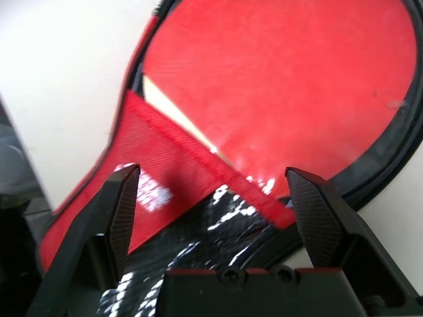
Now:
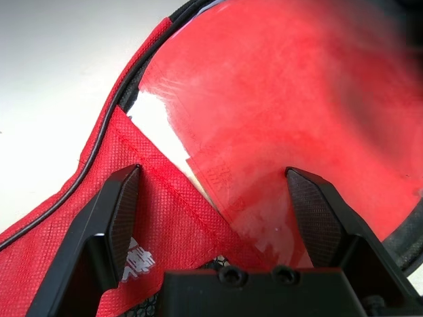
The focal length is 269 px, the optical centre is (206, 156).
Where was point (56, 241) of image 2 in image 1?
hidden
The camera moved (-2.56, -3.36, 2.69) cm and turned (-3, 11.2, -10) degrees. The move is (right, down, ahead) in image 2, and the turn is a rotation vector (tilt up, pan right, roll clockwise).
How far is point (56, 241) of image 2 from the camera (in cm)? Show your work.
In image 1: hidden, so can't triangulate
Depth ≈ 10.7 cm
